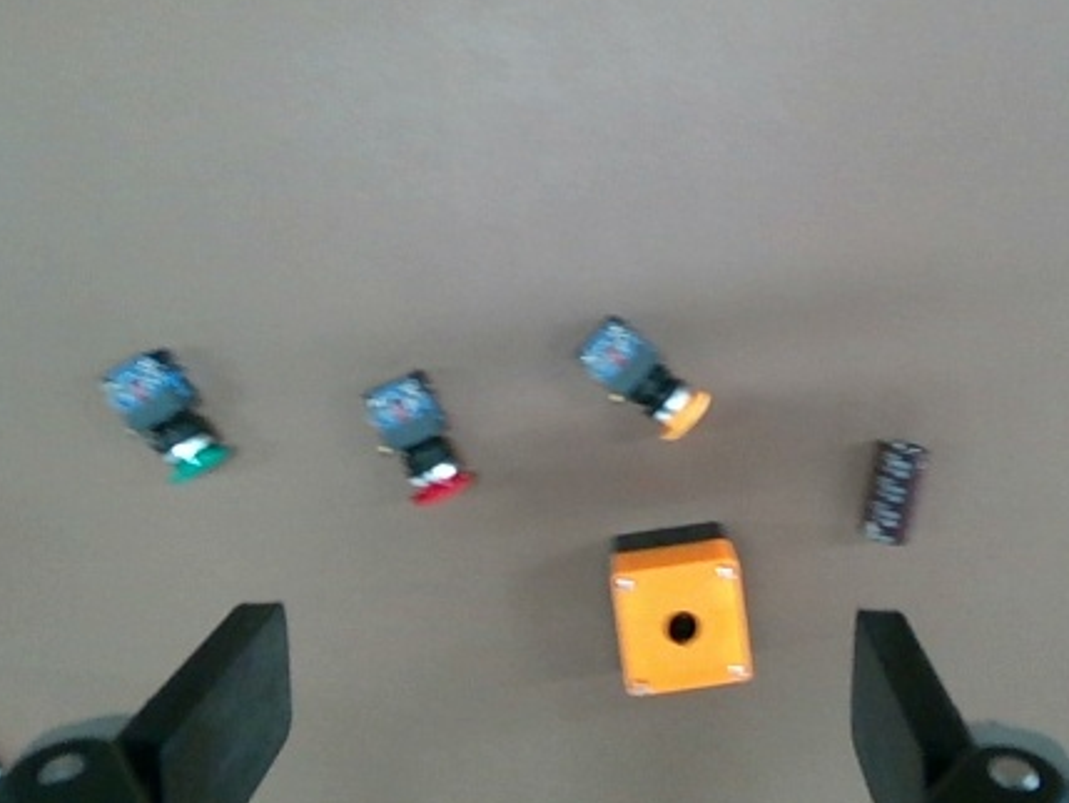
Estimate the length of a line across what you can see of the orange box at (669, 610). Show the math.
Physical span ≈ 7.5 cm
Edge pixels: (617, 618), (743, 600)
Span in the image = √((743 - 617)² + (618 - 600)²) = 127 px
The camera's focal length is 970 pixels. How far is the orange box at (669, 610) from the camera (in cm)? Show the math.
Depth = focal length × physical span / span in the image = 970 × 7.5 / 127 = 57.3 cm
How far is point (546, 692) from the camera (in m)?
0.63
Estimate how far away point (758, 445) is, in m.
0.62
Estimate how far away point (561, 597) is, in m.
0.63
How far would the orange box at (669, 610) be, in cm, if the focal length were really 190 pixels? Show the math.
Depth = focal length × physical span / span in the image = 190 × 7.5 / 127 = 11.2 cm
